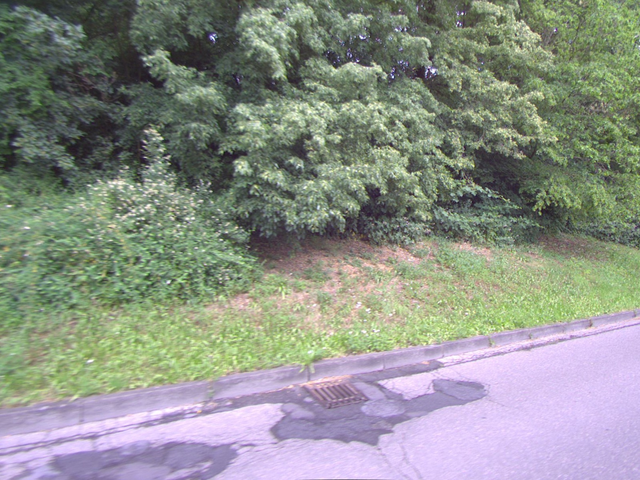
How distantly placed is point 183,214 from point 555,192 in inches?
394

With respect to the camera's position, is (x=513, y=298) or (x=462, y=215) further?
(x=462, y=215)

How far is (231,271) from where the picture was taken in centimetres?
610

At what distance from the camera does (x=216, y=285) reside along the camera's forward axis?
5866 mm

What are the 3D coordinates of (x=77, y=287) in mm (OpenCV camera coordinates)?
(-2913, 545, 4963)

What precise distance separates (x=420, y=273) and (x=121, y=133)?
5966mm

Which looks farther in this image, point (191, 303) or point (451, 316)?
point (451, 316)

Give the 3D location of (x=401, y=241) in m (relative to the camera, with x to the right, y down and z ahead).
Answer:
(1.96, 0.02, 9.38)

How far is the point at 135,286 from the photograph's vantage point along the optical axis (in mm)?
5058

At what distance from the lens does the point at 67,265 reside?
4.98 meters

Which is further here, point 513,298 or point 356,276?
point 513,298

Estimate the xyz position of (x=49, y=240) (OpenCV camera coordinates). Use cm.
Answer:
(-327, 1, 502)

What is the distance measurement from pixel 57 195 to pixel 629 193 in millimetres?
16787

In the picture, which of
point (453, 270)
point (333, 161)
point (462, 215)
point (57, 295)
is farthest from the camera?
point (462, 215)

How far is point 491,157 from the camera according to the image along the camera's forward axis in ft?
41.0

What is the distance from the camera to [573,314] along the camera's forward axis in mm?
7110

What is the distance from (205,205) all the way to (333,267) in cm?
247

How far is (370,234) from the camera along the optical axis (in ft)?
29.5

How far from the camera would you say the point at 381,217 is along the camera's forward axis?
378 inches

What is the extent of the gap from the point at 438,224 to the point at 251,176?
22.5ft

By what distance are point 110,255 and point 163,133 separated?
2.04m

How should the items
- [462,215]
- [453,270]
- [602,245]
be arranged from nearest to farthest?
[453,270]
[462,215]
[602,245]

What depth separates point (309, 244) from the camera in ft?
26.6
